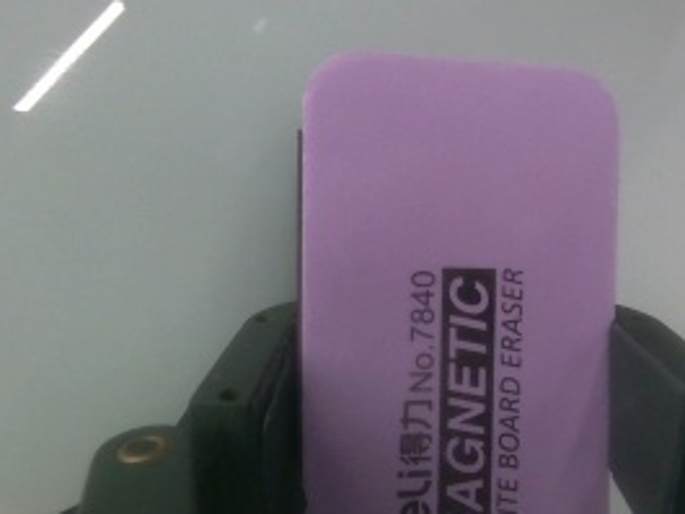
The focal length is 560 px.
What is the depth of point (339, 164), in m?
0.082
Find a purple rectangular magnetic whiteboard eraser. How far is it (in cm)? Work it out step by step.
Position in the image: (458, 151)
Endpoints: (300, 336), (605, 341)
Span in pixels = √((605 - 300)² + (341 - 336)²) = 305 px
True span ≈ 4.7 cm
Depth = focal length · true span / span in pixels = 560 · 4.7 / 305 = 8.6 cm
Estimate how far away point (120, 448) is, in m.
0.067
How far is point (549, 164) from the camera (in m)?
0.085
